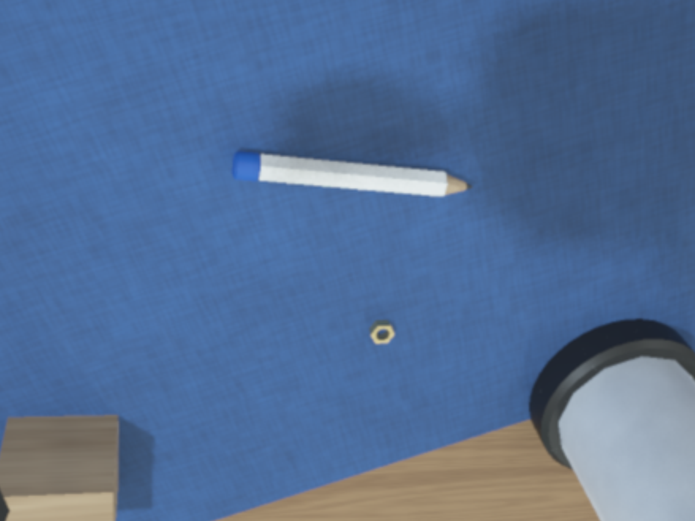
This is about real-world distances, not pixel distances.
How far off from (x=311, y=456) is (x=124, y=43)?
222mm

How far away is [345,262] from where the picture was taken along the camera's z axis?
0.355m

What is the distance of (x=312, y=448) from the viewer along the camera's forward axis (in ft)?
1.349

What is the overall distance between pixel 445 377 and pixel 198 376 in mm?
119

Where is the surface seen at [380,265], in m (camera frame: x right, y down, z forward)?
(0.015, 0.002, 0.359)

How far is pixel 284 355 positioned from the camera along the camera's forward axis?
0.376 metres

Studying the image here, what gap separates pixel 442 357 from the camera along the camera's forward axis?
0.394 meters

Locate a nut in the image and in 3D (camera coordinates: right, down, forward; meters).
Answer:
[382, 336], at (0.016, 0.035, 0.378)

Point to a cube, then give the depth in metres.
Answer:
(57, 493), 0.334 metres

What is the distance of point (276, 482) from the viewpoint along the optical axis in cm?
41.9

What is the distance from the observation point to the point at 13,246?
0.323 m

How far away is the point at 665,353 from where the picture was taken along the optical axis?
1.289ft

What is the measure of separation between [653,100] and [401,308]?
0.457ft

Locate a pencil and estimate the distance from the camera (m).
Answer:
(344,174), 0.321 m

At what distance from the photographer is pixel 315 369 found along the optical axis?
1.260ft

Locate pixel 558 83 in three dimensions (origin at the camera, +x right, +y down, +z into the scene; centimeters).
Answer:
(8.4, -7.1, 32.7)
